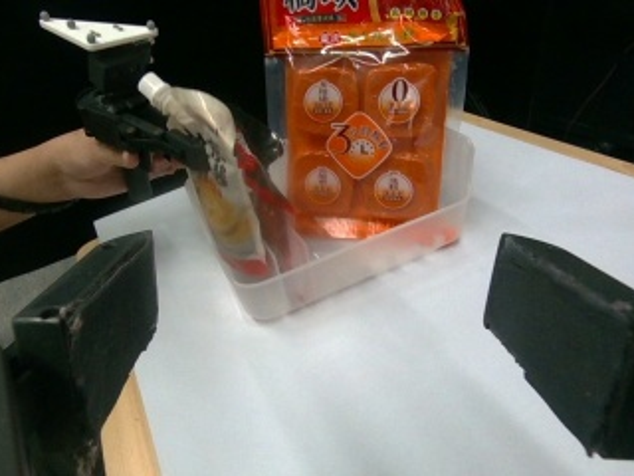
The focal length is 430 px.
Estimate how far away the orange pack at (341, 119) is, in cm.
39.9
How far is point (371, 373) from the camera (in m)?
0.307
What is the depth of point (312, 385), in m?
0.309
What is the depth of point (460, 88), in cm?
36.5
